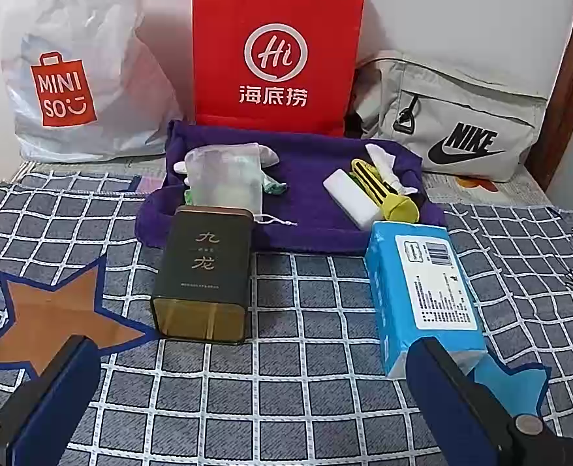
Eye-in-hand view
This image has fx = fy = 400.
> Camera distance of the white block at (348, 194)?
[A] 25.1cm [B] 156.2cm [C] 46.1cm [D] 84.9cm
C
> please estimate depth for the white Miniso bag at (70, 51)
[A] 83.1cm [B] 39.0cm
B
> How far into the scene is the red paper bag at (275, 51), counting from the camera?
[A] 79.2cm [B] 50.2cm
B
